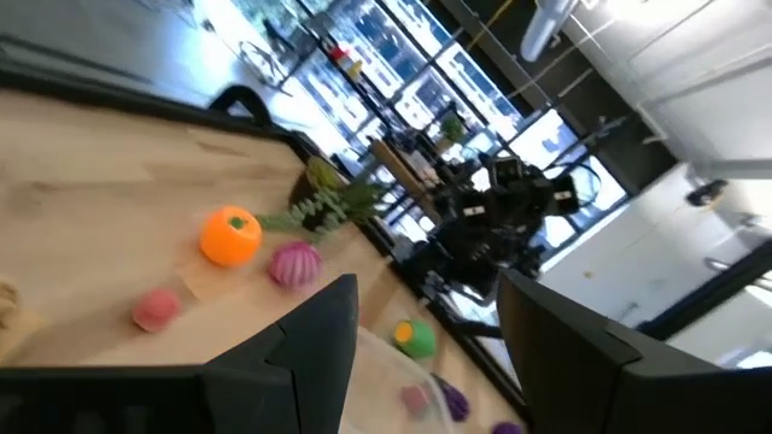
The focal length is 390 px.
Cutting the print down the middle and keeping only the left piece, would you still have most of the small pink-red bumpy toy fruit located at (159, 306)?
yes

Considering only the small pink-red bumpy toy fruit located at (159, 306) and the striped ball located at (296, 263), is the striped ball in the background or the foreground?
the background

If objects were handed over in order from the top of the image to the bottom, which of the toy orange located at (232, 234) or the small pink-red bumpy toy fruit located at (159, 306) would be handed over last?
the small pink-red bumpy toy fruit

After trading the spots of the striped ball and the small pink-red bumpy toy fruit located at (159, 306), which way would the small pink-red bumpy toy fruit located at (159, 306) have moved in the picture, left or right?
right

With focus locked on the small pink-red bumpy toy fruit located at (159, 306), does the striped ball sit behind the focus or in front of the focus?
behind the focus

